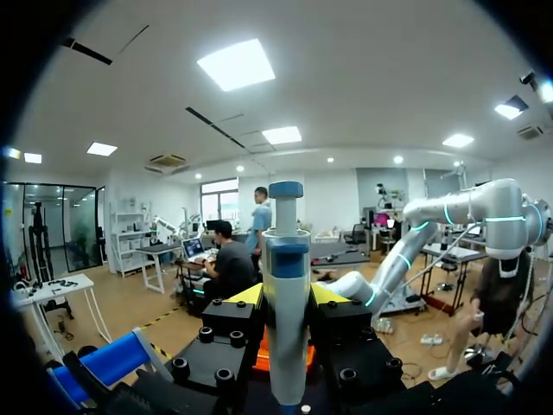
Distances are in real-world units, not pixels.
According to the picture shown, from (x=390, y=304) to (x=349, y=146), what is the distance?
3.100 meters

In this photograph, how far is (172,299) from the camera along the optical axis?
2.238 m

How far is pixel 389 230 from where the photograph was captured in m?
3.854

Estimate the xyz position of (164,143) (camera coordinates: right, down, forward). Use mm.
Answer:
(-2182, -1309, 2593)

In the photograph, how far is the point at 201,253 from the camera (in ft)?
7.057

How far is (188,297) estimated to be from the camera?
6.890 ft

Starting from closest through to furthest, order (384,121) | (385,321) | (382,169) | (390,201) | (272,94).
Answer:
(385,321) < (272,94) < (390,201) < (384,121) < (382,169)

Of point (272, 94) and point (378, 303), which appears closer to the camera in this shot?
point (378, 303)

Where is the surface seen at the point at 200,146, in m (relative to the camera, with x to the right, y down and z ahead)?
(-1.633, -1.349, 3.085)

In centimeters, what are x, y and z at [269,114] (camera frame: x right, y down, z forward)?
(-23.5, -144.6, 231.2)

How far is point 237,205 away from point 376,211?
423.6 cm

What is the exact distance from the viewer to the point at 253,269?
1.908 metres

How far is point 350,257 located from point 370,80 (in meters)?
2.005

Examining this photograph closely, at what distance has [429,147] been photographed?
10.075ft

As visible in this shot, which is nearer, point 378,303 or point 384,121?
point 378,303

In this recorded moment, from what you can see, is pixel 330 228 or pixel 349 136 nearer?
pixel 349 136

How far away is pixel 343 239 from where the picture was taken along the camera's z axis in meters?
4.021

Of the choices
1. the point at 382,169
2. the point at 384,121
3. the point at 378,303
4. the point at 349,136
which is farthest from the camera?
the point at 382,169

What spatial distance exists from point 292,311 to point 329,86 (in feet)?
7.391

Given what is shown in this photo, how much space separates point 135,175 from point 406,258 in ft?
17.727

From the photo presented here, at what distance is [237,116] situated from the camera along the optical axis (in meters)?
2.248

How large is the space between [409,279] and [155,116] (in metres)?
4.741

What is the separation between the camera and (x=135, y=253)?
326.1cm
